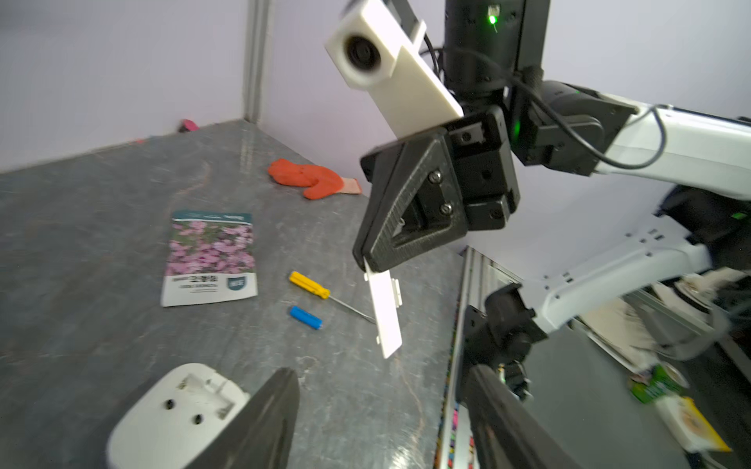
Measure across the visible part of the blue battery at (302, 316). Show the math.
Real span ≈ 5.0 cm
Opposite edges: (290, 309), (321, 326)
Span in pixels = sqrt((321 - 290)^2 + (326 - 309)^2) = 35 px
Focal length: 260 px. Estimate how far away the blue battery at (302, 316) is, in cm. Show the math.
Distance = focal length * real span / span in pixels = 260 * 5.0 / 35 = 37.1 cm
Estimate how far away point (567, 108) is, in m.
0.195
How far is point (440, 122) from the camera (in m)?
0.154
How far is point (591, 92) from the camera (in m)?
0.199
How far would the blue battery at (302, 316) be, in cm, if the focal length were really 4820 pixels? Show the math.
Distance = focal length * real span / span in pixels = 4820 * 5.0 / 35 = 688.6 cm
